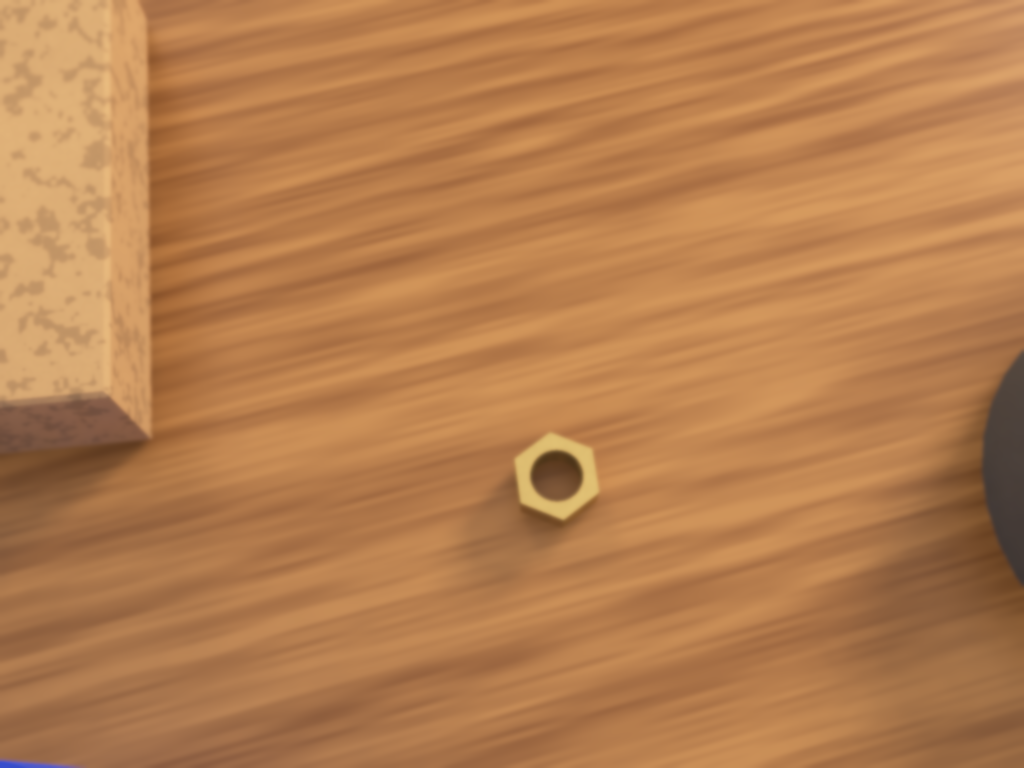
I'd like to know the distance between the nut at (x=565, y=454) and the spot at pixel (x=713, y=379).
about 3.0 cm
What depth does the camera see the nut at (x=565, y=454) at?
about 20.4 cm
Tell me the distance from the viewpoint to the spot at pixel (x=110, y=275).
about 19.4 cm
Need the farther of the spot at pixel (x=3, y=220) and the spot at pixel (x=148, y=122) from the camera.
the spot at pixel (x=148, y=122)
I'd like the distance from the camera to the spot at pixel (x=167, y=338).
about 21.6 cm
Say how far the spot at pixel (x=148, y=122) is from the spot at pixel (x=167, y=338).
about 4.4 cm
